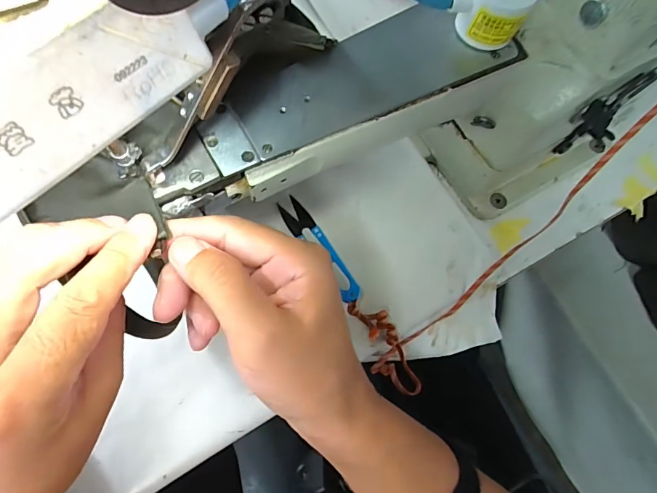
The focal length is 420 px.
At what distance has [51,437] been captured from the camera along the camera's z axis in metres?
0.157

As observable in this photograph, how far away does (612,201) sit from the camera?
1.300ft

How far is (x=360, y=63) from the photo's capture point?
0.234 meters

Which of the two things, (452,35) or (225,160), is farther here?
(452,35)

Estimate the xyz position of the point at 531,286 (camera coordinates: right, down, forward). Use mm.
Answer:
(301, 60, 627)

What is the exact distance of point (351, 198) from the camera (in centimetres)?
36.5

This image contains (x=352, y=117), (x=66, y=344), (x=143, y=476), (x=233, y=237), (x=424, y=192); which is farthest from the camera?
(x=424, y=192)

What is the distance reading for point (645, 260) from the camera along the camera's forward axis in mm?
570

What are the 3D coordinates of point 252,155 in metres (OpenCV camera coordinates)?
(-0.040, -0.048, 0.218)

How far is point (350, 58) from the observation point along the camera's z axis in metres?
0.236

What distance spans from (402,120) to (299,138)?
6.5cm

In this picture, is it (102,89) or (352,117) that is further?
(352,117)

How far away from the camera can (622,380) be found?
0.552 meters

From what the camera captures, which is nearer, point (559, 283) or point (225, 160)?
point (225, 160)

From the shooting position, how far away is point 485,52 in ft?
0.819

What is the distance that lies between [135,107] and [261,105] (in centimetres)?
13.5

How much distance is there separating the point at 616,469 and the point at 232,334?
72.7 centimetres

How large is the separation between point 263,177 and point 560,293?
515mm

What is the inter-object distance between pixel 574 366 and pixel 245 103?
612 mm

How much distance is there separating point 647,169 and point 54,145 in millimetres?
509

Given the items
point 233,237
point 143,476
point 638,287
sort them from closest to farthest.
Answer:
point 233,237
point 143,476
point 638,287

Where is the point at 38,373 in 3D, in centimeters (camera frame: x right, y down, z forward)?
(-10.3, 4.5, 14.7)

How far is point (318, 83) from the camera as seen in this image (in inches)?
9.17
